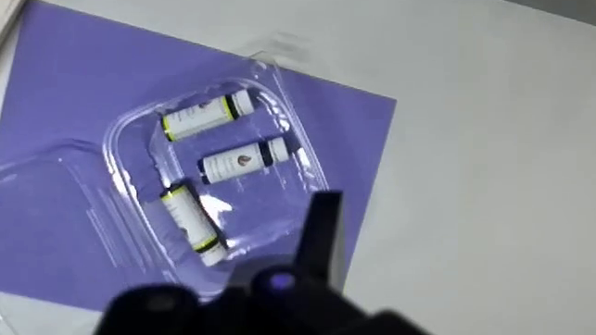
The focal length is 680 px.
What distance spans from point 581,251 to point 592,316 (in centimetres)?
7.3

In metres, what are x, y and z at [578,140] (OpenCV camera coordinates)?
(0.279, -0.027, 0.646)

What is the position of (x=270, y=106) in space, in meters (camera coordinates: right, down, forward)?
(-0.024, -0.056, 0.630)

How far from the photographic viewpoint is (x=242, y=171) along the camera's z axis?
624mm

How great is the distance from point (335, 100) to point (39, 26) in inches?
10.21

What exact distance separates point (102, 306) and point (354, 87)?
0.305 meters

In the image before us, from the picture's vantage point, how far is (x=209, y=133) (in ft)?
2.070

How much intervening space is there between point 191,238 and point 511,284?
1.032 feet

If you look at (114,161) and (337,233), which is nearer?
(337,233)

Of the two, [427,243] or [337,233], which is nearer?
[337,233]

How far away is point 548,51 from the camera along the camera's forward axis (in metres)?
0.630

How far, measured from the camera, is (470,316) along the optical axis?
0.672m

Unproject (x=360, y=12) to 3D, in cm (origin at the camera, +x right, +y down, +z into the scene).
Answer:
(5.7, -14.3, 62.1)

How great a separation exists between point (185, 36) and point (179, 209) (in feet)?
0.504

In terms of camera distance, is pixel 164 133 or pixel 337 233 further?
pixel 164 133

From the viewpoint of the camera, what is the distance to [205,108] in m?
0.609

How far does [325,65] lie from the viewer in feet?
2.061

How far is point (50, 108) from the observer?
62.9cm

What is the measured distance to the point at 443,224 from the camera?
2.152 feet

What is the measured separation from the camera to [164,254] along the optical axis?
65.1 centimetres

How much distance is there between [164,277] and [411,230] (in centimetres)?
23.3
